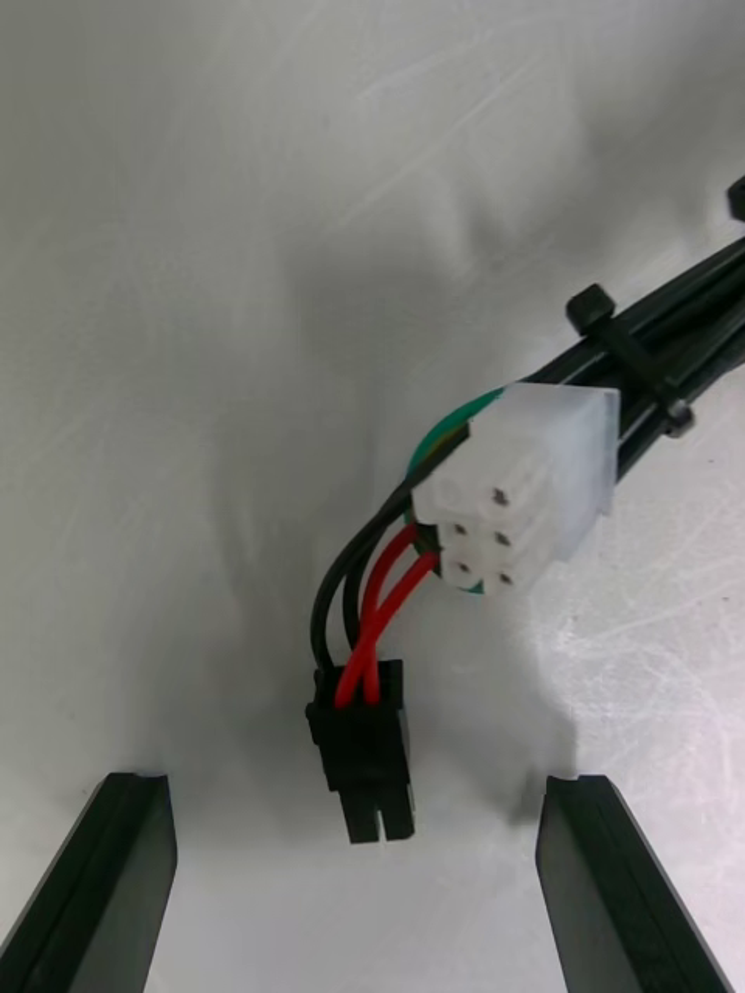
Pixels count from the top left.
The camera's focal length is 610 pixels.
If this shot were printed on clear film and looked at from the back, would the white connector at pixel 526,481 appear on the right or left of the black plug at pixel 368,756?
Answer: left
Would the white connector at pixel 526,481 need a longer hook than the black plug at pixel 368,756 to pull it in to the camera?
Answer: no
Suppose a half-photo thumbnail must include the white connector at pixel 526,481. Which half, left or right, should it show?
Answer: right
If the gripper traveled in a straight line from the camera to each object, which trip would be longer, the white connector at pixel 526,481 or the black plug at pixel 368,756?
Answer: the black plug
